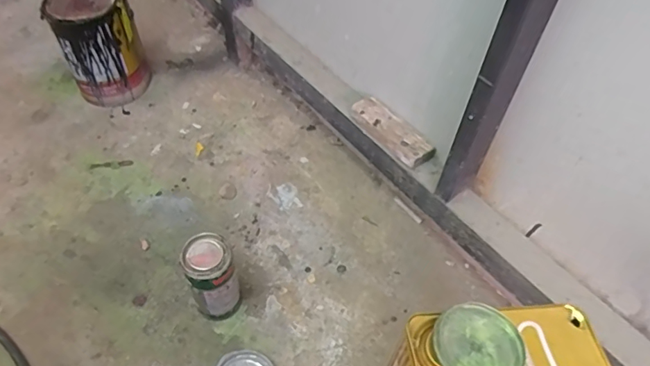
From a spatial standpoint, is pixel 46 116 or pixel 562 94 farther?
pixel 46 116

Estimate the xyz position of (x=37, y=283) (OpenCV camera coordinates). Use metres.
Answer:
(-0.492, 0.170, 0.742)

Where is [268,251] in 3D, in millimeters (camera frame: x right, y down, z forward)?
(-99, 118, 802)

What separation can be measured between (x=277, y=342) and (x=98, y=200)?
17.94 inches

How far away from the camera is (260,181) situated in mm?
902

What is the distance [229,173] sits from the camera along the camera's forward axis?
90.9cm

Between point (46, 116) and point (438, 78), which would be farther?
point (46, 116)

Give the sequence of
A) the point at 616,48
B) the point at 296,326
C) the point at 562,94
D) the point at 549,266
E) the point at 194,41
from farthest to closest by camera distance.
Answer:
the point at 194,41 > the point at 296,326 > the point at 549,266 > the point at 562,94 > the point at 616,48

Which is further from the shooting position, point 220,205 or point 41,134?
point 41,134

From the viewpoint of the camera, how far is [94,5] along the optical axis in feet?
2.942

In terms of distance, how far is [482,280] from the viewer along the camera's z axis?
785 mm

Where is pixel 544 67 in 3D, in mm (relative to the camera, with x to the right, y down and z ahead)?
(226, -119, 552)

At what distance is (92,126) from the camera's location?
38.88 inches

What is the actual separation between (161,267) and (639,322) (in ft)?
2.168

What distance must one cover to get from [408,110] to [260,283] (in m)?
0.355

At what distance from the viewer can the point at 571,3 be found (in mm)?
505

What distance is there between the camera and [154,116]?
1017 millimetres

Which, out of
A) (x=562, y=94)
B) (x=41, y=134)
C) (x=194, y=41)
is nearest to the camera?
(x=562, y=94)

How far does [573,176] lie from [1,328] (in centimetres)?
83.5

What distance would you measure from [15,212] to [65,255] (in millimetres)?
175

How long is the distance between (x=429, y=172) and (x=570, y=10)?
0.291 meters

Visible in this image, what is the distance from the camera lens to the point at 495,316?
46.9cm

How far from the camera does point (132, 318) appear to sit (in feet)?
2.325
